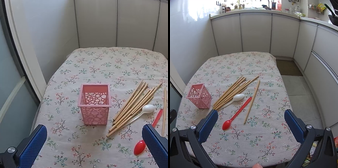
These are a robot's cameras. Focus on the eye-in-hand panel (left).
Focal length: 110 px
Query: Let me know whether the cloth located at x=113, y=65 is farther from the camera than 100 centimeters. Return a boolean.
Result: false
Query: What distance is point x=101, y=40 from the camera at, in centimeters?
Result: 111.7 centimeters
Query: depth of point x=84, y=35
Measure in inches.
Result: 44.1 inches
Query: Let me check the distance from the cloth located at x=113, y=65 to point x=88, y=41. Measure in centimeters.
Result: 71.8 centimeters
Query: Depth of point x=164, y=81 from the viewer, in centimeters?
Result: 43.0 centimeters
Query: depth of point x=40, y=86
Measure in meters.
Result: 0.409 meters
